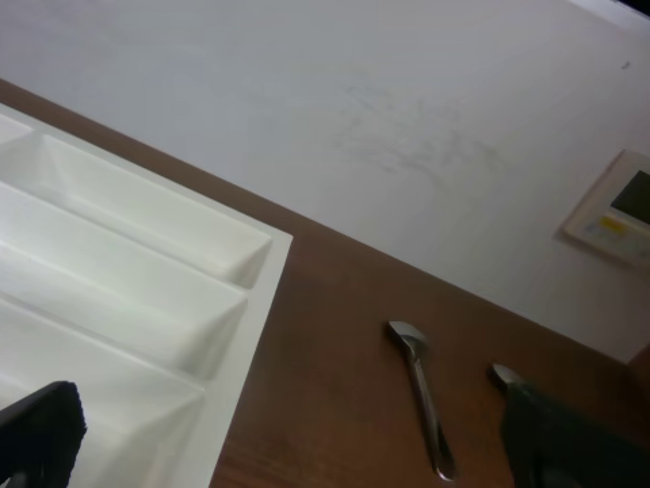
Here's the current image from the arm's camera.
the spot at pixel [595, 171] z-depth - 57.8 centimeters
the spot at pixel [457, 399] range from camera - 42.9 centimeters
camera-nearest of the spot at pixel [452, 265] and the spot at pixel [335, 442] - The spot at pixel [335, 442]
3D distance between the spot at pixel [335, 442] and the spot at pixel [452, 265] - 39.5 centimeters
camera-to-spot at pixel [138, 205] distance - 41.3 centimeters
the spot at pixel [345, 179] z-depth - 60.8 centimeters
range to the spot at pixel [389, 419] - 36.3 centimeters
